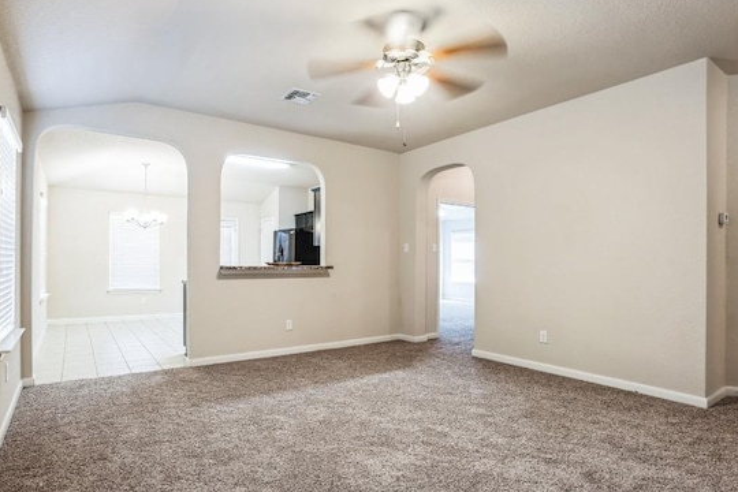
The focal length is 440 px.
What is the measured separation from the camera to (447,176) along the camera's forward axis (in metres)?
6.47

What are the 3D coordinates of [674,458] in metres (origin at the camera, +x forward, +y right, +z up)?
(2.39, 1.61, -1.13)

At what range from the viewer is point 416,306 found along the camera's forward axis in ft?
18.8

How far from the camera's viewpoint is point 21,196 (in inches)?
139

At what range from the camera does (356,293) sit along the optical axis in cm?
553

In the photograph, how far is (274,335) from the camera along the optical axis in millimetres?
4818

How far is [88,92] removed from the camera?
11.5ft

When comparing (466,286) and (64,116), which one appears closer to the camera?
(64,116)

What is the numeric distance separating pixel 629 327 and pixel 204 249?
3861 mm

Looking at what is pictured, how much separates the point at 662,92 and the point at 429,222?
295 cm

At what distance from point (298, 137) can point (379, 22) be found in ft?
8.31

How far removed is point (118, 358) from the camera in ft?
15.4

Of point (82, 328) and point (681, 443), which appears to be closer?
point (681, 443)

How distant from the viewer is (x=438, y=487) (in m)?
2.02

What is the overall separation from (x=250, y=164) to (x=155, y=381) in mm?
4111

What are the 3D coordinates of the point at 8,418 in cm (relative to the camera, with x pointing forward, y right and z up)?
(270, -232, -111)

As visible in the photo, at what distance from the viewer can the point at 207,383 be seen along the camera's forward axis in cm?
369

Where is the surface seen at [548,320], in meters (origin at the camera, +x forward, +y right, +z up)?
(4.25, 1.69, -0.71)

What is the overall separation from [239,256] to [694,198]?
791 cm

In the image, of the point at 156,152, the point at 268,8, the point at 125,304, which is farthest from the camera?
the point at 125,304

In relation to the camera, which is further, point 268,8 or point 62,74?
point 62,74

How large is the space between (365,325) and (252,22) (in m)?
3.82

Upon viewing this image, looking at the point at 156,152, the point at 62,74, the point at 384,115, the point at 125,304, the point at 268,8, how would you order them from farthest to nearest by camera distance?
the point at 125,304, the point at 156,152, the point at 384,115, the point at 62,74, the point at 268,8
